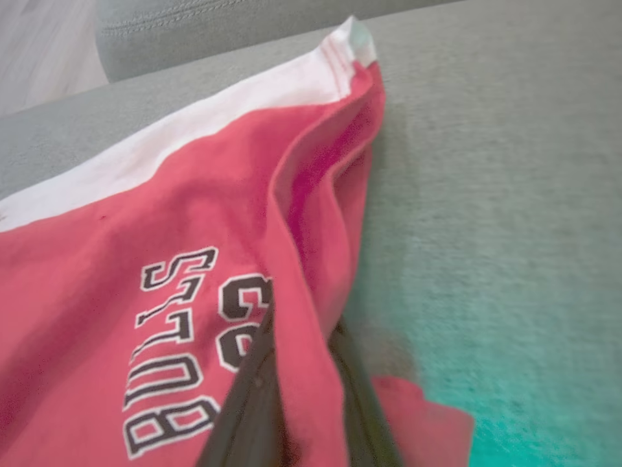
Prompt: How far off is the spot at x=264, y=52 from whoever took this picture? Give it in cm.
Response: 18.1 centimetres

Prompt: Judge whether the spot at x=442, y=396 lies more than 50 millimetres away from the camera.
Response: yes

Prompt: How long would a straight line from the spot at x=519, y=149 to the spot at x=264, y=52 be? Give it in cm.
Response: 13.9 centimetres

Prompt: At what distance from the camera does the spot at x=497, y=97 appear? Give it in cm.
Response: 12.3 centimetres

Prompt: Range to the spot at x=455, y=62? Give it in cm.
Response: 13.7 centimetres

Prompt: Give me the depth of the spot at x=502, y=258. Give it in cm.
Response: 9.5 centimetres

